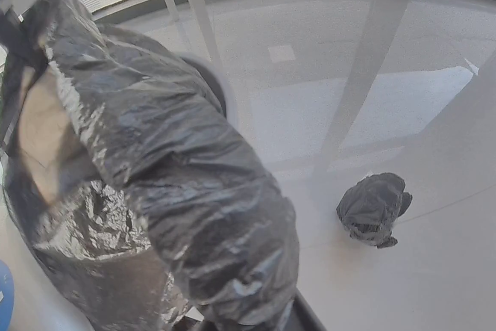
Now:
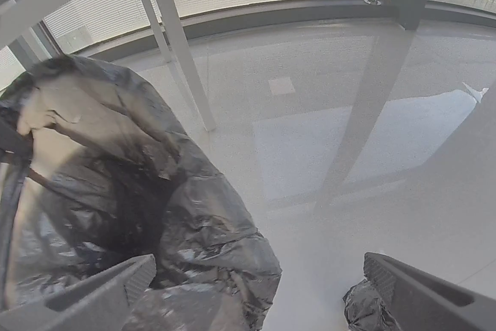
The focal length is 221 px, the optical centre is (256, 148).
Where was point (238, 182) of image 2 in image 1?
[243, 118]
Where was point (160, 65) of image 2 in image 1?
[168, 24]
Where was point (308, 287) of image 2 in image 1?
[305, 203]
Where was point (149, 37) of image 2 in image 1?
out of view
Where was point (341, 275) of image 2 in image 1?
[334, 193]
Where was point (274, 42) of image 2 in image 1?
[275, 3]
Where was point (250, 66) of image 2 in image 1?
[253, 24]
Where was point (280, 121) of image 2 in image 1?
[280, 68]
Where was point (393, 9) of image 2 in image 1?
out of view
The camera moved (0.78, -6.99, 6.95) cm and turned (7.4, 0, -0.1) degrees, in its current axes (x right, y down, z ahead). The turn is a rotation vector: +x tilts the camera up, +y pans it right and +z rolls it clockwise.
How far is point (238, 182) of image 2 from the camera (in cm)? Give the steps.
Match in image 1: (243, 118)
Lens distortion: small
Without the rotation = (243, 118) rotated by (-7.4, 0, 0.1) degrees = (243, 147)
Shift in y = 147 - 182 = -35 px
Pixels from centre = 147 - 148 = -1 px
Depth = (focal length * move down - pixels from centre * move ahead) / shift = (221 * (-6.99) - (-1) * 6.95) / (-35) = (-1544.79 - (-6.95)) / (-35) = -1537.84 / (-35) = 43.9 cm
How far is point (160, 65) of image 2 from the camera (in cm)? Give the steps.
Match in image 1: (168, 24)
Lens distortion: too large to triangulate
Depth by eye ~ 68.7 cm
